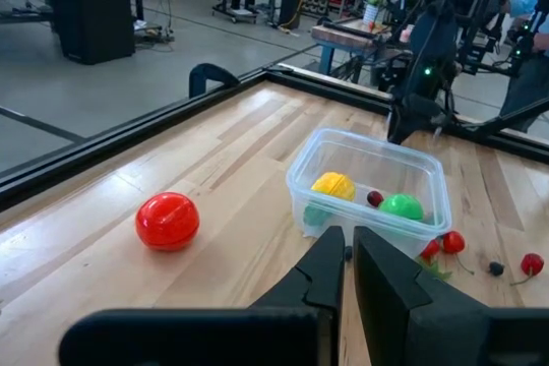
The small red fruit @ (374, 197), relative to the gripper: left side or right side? right
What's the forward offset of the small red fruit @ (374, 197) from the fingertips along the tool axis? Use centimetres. 29.7
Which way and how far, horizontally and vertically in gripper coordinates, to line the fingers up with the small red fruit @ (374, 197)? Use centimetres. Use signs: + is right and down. 5.4, 10.3
